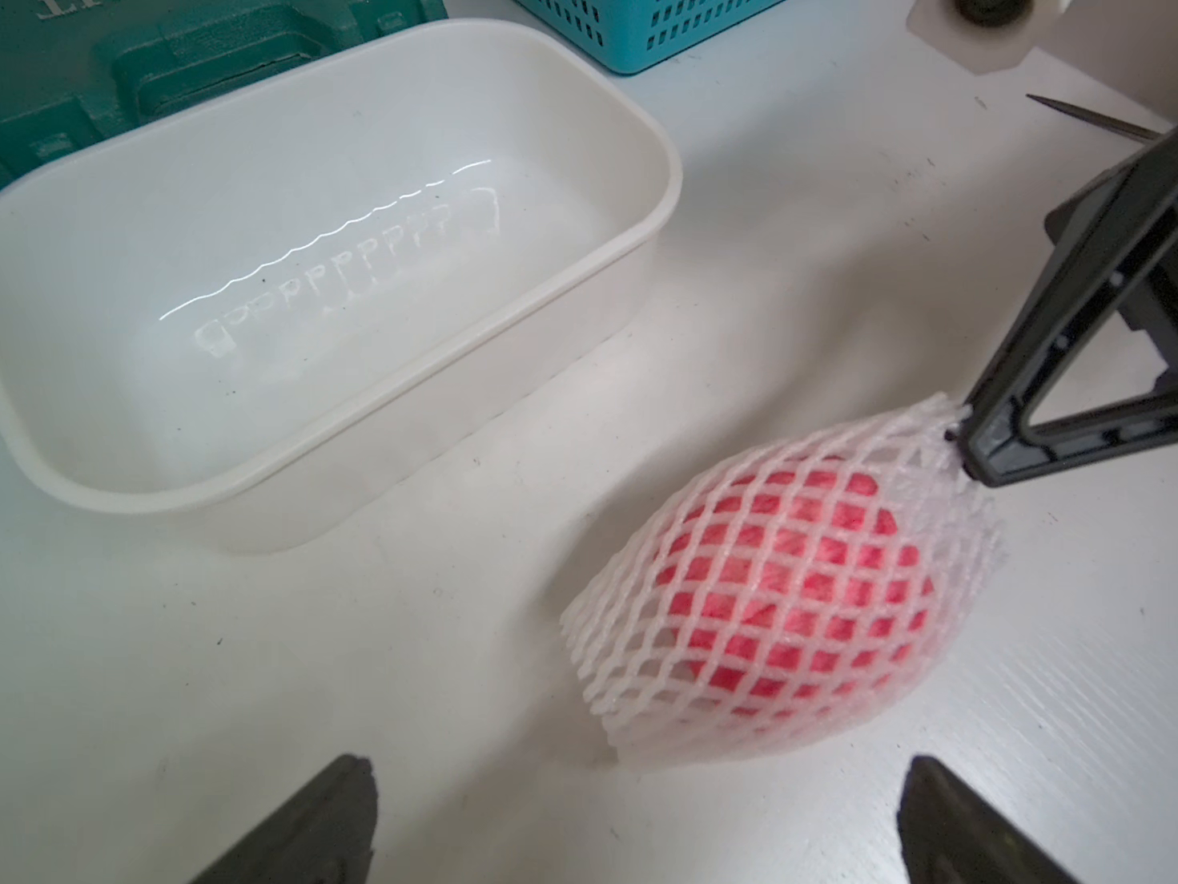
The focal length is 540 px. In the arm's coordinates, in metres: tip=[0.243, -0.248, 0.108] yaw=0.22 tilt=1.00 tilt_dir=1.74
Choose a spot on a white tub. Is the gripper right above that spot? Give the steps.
White tub: pixel (259, 298)
Going straight down, the gripper lands at: (618, 794)
Gap right in the image ≈ -0.173 m
Gap up in the image ≈ 0.192 m
Image right, in the arm's axes = (cos(yaw), sin(yaw)) = (cos(0.22), sin(0.22)) = (0.976, 0.218)
Image up, in the arm's axes = (-sin(yaw), cos(yaw)) = (-0.218, 0.976)
Move = gap right · image right + gap up · image up = -0.173 · (0.976, 0.218) + 0.192 · (-0.218, 0.976) = (-0.211, 0.150) m
Target = tip + move = (0.243, -0.248) + (-0.211, 0.150) = (0.032, -0.098) m
Length of the move = √((-0.211)² + 0.150²) = 0.259 m
Lined up (within 0.02 m)? 0.259 ≥ 0.02, so no
